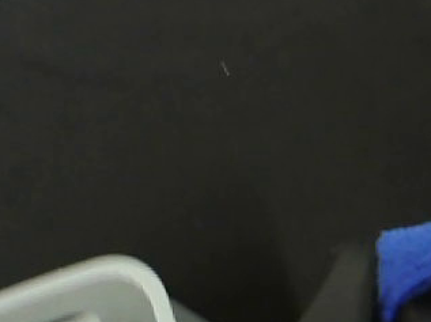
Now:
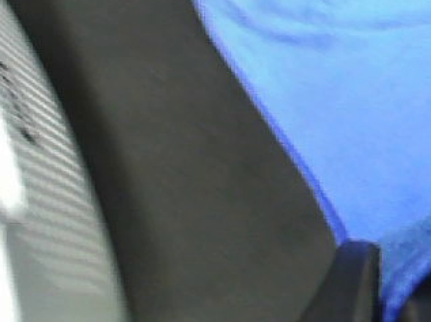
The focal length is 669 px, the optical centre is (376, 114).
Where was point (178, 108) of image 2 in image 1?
out of view
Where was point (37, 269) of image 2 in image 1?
out of view
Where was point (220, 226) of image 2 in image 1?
out of view
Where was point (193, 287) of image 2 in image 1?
out of view
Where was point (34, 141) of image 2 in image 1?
out of view
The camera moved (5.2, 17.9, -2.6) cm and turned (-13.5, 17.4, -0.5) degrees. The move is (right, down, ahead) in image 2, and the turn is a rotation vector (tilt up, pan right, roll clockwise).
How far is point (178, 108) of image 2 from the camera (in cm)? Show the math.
In image 1: out of view, so can't triangulate
Depth by eye ≈ 51.2 cm
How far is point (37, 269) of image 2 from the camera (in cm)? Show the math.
In image 1: out of view, so can't triangulate
Depth by eye ≈ 31.2 cm
